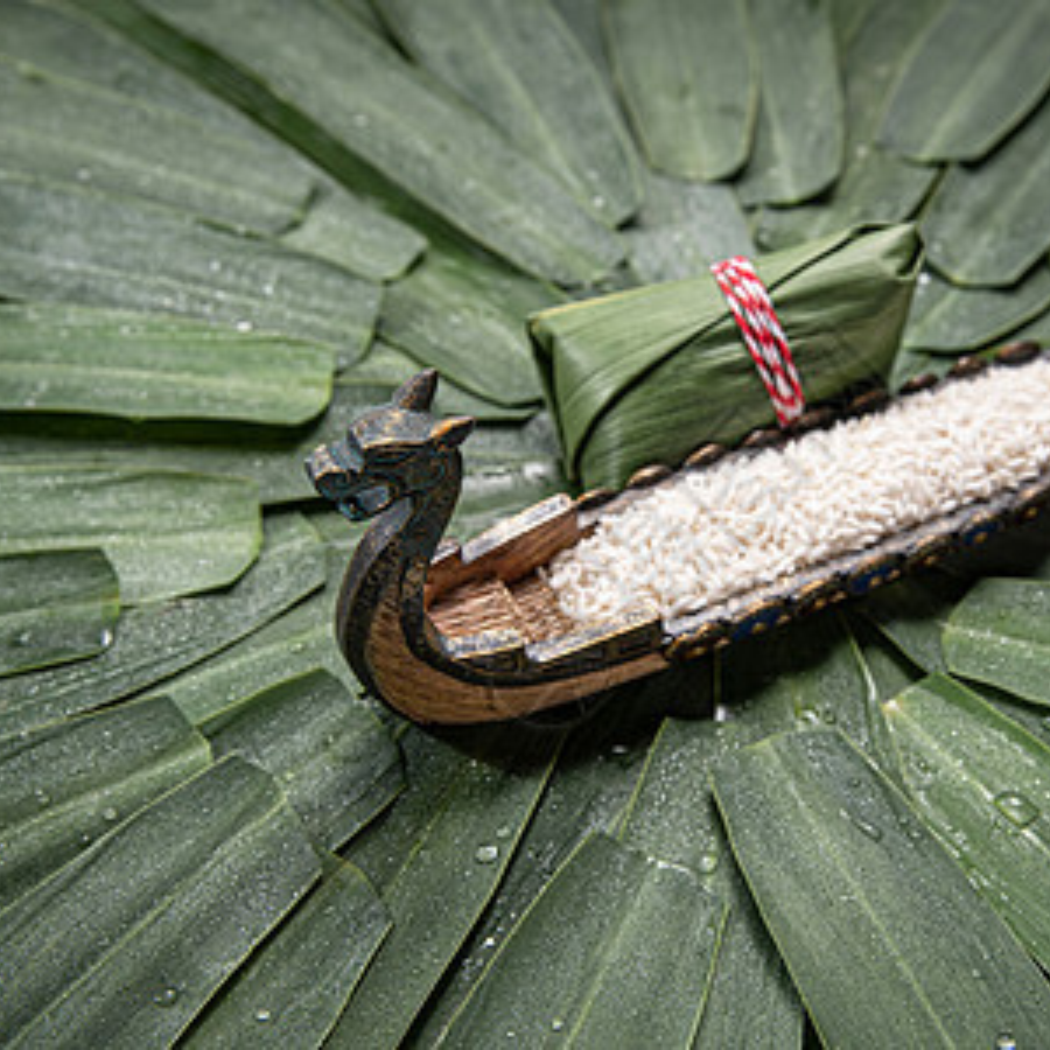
| true width of the dragon head carving at pixel (x=390, y=453) | 2.0 centimetres |
| the dragon head carving at pixel (x=390, y=453) maximum length | 3.5 centimetres |
